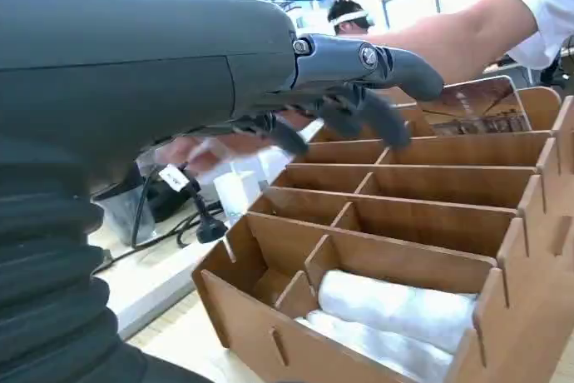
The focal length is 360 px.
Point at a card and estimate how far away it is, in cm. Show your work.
Pixel: (478, 106)
Opposite edges: (426, 118), (520, 102)
Size in pixels = √((520 − 426)² + (118 − 102)²) = 95 px
Physical size ≈ 5.2 cm
Distance from the camera = focal length × physical size ÷ size in pixels = 360 × 5.2 ÷ 95 = 19.7 cm
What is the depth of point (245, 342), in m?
0.233
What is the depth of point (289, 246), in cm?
25.1
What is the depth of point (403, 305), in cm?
16.0
